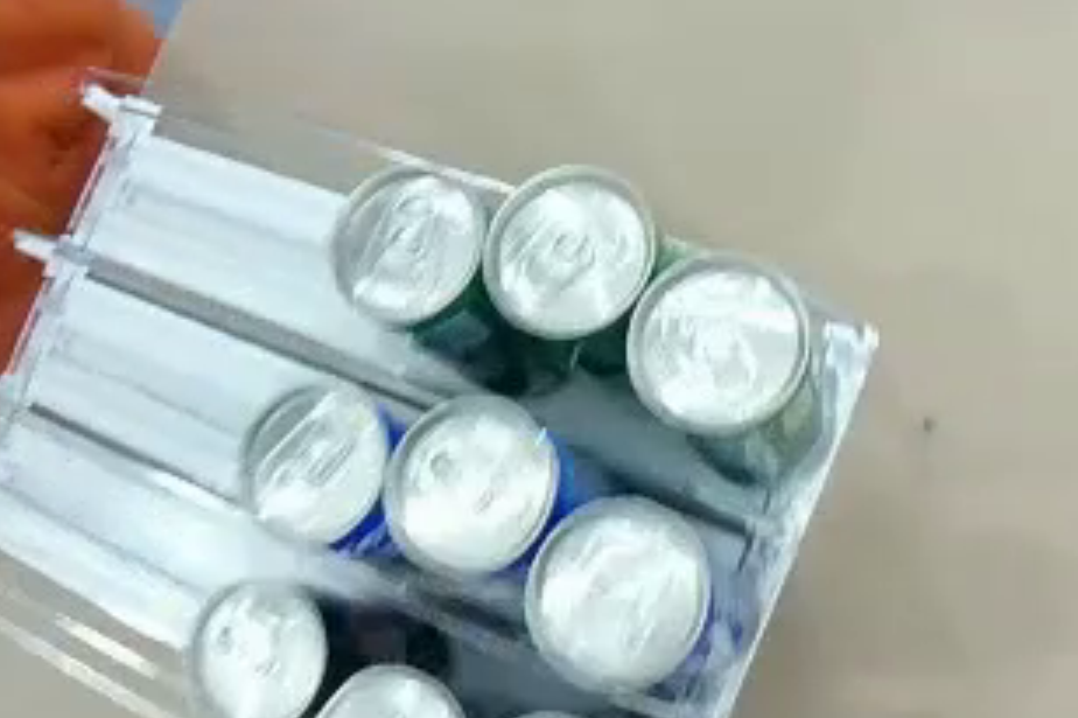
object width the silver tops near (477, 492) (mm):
51
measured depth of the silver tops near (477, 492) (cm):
36.6
